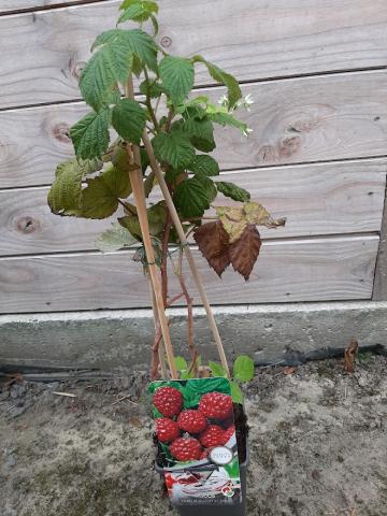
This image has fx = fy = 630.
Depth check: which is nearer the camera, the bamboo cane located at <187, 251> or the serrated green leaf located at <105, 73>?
The serrated green leaf.
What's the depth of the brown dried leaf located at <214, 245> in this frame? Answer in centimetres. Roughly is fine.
85 cm.
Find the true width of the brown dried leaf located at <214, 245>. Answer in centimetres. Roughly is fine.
4 cm.
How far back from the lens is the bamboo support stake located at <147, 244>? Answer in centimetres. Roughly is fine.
88 cm.
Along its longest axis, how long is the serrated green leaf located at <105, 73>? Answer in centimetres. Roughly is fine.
8 cm.
